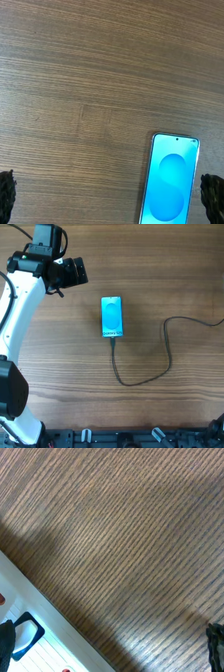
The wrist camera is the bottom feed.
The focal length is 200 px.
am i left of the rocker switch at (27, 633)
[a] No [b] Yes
[a] No
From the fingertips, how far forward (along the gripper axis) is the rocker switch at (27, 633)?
6 mm
